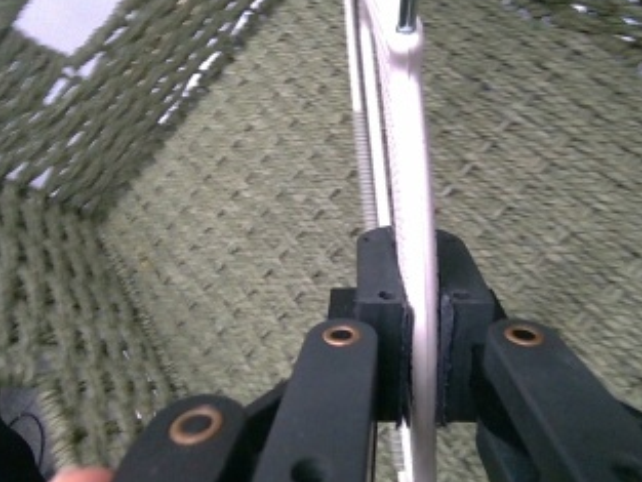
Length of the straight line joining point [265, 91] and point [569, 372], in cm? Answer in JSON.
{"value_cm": 24.2}
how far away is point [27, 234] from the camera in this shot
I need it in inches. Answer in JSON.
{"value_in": 9.9}
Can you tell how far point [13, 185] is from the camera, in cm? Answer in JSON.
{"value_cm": 27.5}
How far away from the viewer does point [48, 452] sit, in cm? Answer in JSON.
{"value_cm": 17.0}
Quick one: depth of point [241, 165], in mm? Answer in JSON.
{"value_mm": 261}
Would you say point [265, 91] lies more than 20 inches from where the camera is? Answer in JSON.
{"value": false}
